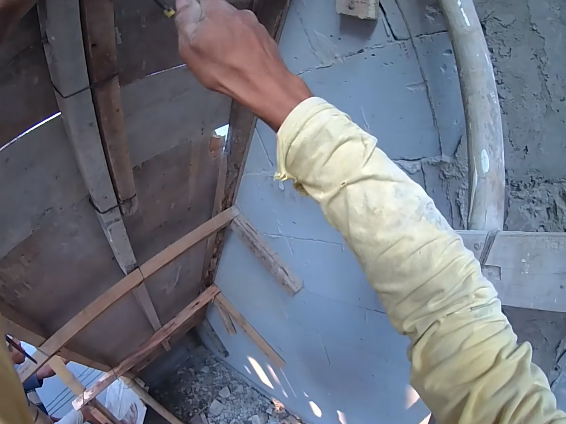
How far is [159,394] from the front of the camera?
226.3cm

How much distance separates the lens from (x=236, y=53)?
8.39 inches

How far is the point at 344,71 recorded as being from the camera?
19.08 inches

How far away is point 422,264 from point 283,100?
0.158 meters

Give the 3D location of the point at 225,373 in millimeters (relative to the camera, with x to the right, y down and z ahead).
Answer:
(-496, 1444, 2361)

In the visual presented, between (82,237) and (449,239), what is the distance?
68.7cm

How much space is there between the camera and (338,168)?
8.50 inches

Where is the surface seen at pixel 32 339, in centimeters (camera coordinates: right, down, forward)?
(-60.6, 29.2, 48.5)

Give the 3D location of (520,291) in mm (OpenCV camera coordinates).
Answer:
(238, 66, 219)

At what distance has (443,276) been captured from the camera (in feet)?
0.625

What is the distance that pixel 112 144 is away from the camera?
40.3 cm

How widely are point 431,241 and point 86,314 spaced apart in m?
0.774

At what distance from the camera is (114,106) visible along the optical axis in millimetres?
361

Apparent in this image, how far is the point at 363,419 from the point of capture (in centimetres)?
113.4

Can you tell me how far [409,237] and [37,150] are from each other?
0.493 meters

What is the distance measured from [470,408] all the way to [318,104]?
9.48 inches

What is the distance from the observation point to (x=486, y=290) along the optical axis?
183 mm

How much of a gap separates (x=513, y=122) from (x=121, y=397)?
2690 millimetres
